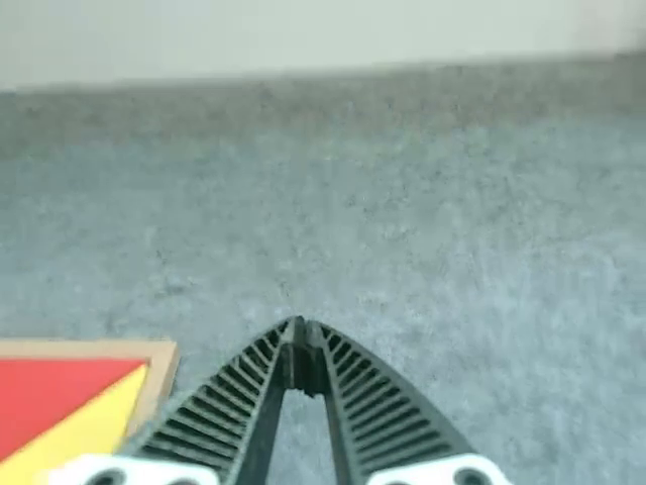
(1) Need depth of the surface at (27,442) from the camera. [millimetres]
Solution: 185
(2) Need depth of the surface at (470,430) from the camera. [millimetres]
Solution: 184
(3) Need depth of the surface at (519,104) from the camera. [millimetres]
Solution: 350
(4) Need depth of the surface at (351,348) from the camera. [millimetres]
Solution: 109
